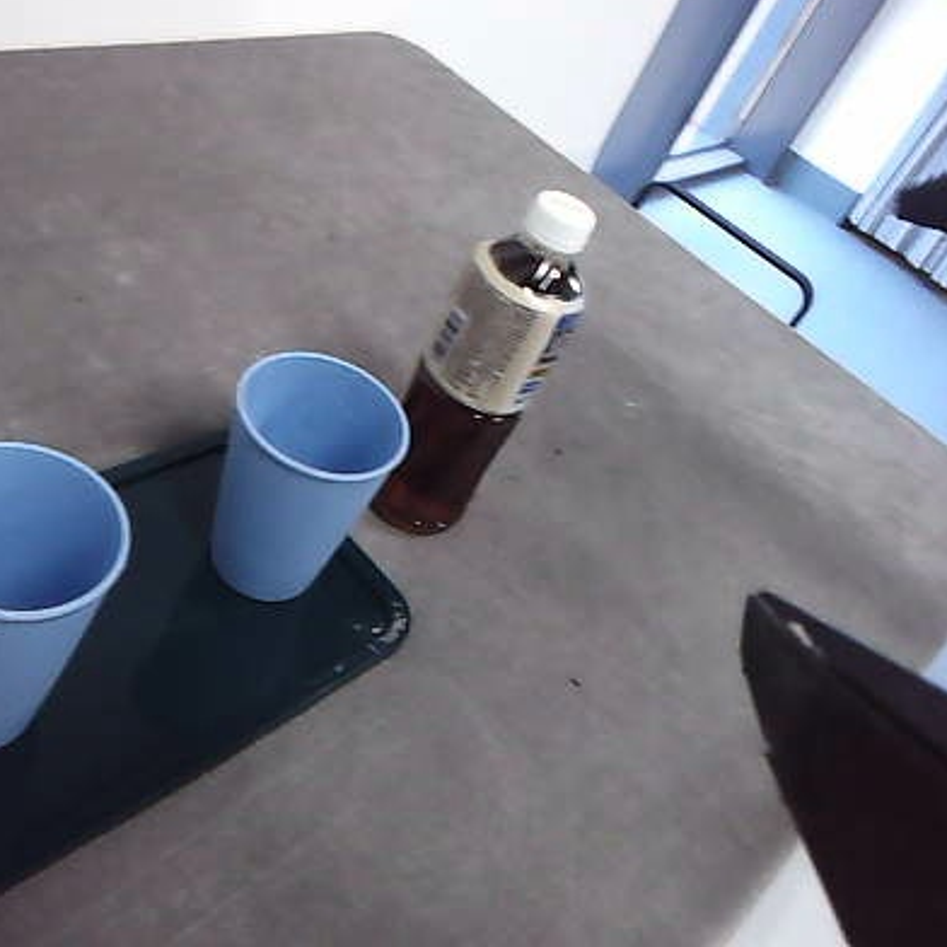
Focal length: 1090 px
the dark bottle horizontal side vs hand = right
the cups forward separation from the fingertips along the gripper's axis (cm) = 29.2
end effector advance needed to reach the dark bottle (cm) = 41.3
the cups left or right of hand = left
